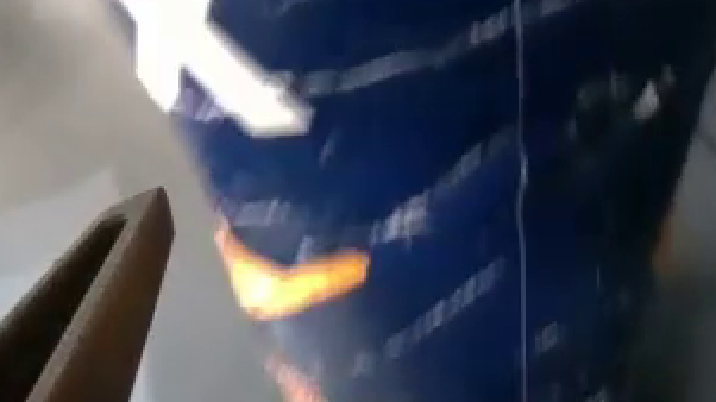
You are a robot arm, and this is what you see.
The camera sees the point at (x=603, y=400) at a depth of 4 in.
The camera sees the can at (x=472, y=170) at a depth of 3 in.
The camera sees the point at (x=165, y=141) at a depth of 10 in.
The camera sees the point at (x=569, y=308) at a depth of 3 in.
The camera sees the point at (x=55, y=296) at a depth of 4 in.
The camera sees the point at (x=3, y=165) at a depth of 10 in.
